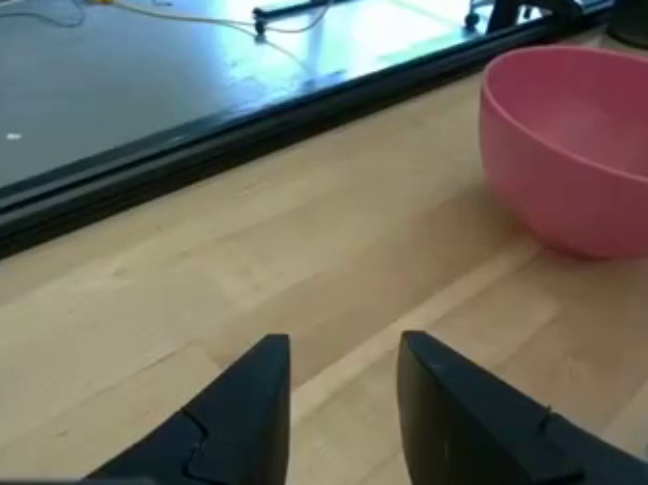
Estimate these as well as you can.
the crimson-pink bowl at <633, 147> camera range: 396 mm
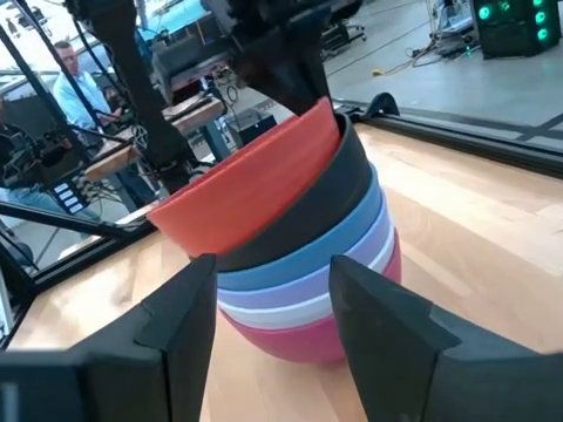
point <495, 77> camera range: 2947 mm
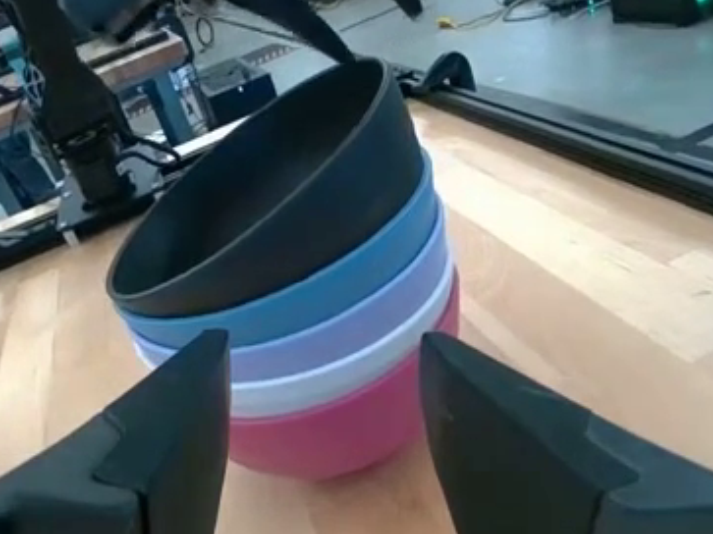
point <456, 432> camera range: 92 mm
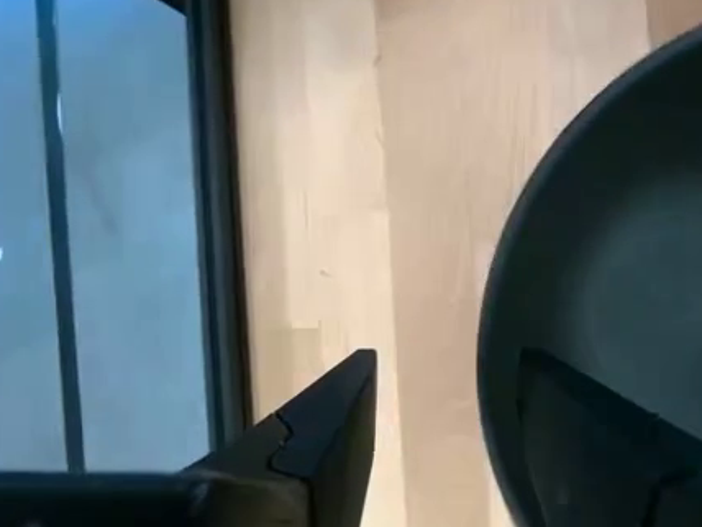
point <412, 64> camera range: 303 mm
